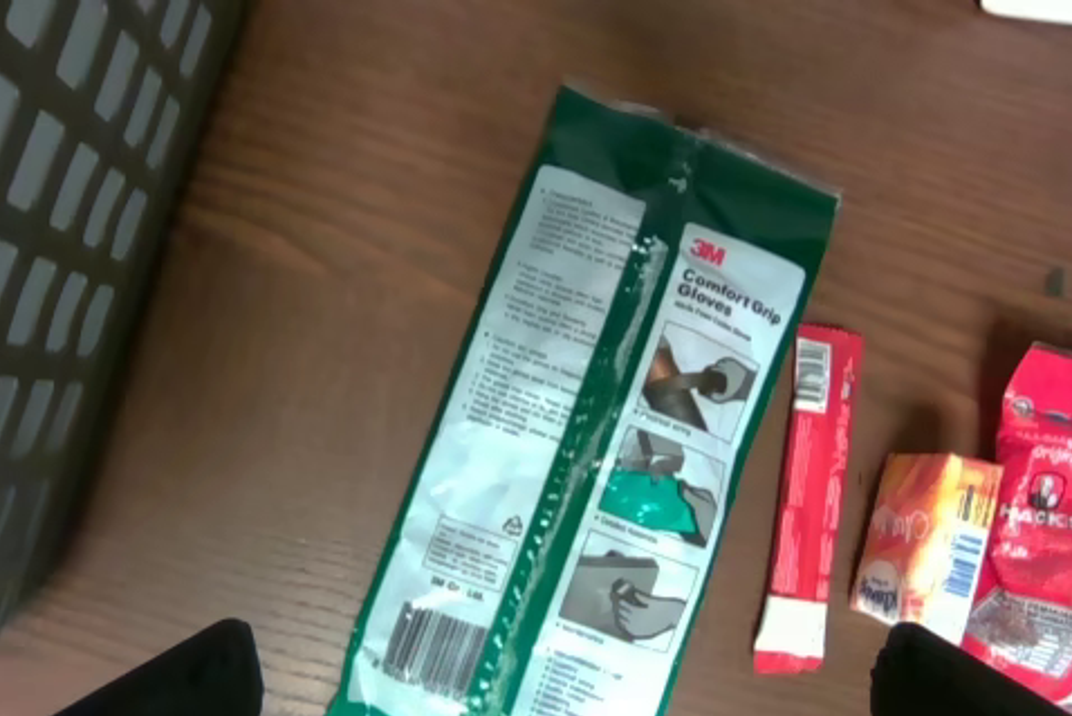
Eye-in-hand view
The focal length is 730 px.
Q1. How far off is the barcode at column 433, row 649 from whoever took this picture?
A1. approx. 0.299 meters

Q2. narrower than 0.059 meters, the barcode at column 433, row 649? (yes/no)
A2. yes

Q3. Distance of the green packet from the lens?
A3. approx. 0.305 meters

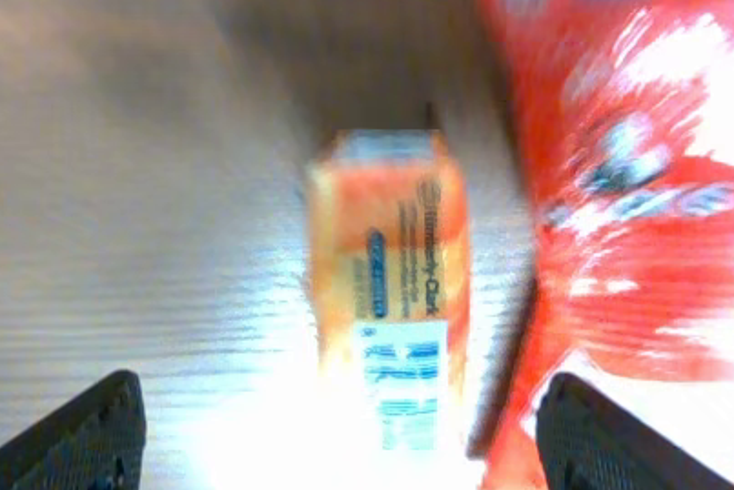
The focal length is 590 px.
Q4. How far off is the barcode at column 401, row 348 from whoever took this picture?
A4. approx. 0.095 meters

